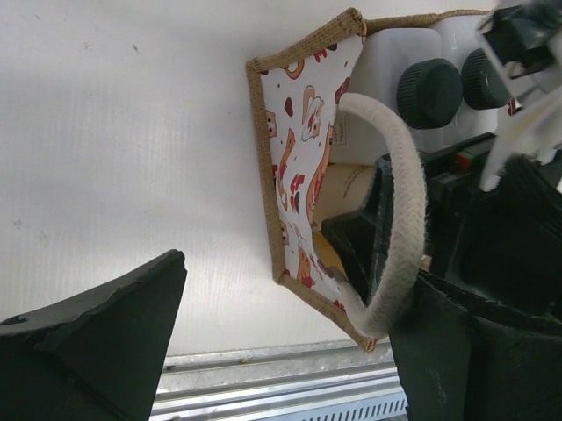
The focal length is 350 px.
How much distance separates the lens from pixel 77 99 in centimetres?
26.5

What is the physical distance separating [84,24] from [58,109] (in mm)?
67

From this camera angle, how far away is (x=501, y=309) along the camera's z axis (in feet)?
0.272

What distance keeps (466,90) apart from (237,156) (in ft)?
0.643

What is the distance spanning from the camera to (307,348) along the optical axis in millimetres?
403

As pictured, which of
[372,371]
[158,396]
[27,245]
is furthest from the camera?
[372,371]

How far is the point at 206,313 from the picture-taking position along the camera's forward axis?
342 millimetres

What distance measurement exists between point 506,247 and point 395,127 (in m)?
0.070

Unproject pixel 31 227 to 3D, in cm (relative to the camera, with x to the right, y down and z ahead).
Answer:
(-19.7, 1.1, 26.7)

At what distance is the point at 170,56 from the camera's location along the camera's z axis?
11.27 inches

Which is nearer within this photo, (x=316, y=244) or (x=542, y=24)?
(x=542, y=24)

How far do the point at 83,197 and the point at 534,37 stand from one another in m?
0.300

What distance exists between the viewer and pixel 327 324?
0.407m

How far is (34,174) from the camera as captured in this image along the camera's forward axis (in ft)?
0.861

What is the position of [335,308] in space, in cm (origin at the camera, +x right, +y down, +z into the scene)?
(4.2, 7.2, 26.2)

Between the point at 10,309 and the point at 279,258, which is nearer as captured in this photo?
the point at 10,309

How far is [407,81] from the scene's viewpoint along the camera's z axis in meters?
0.181
